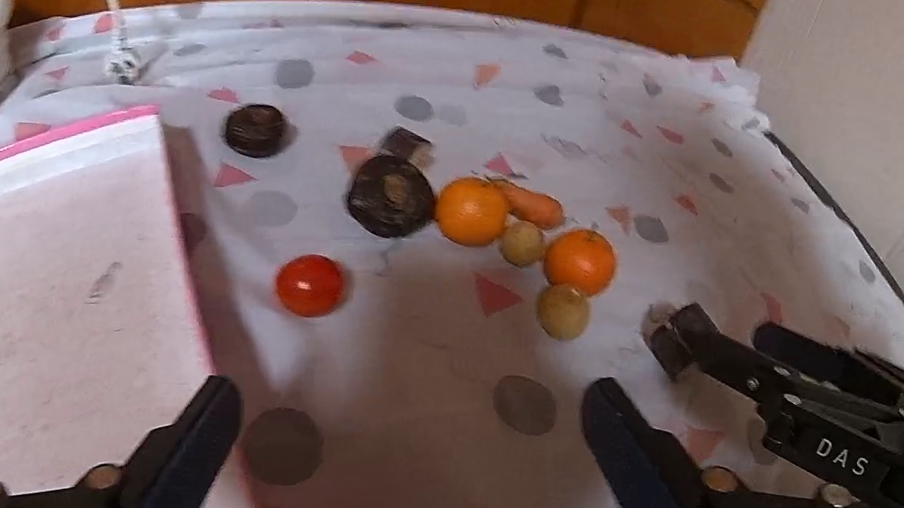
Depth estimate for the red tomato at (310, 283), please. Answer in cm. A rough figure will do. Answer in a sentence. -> That's 20 centimeters.
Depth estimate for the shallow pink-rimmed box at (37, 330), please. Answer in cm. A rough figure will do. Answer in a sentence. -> That's 16 centimeters.
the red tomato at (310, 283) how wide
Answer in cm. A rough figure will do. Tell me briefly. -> 3 centimeters or so.
